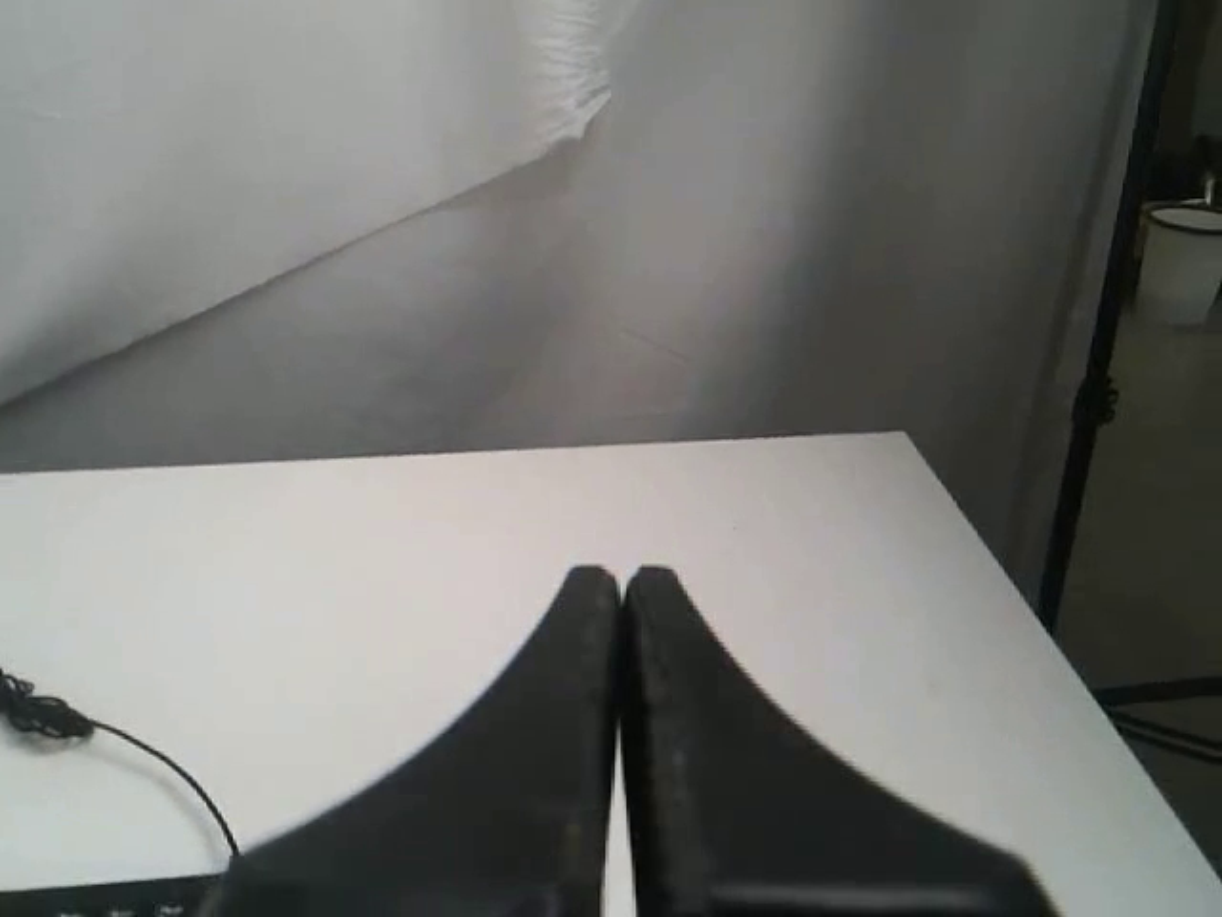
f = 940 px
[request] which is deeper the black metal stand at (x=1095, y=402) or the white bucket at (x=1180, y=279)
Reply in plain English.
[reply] That's the white bucket.
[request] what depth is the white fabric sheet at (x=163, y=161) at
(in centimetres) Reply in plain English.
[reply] 81.6 cm from the camera.
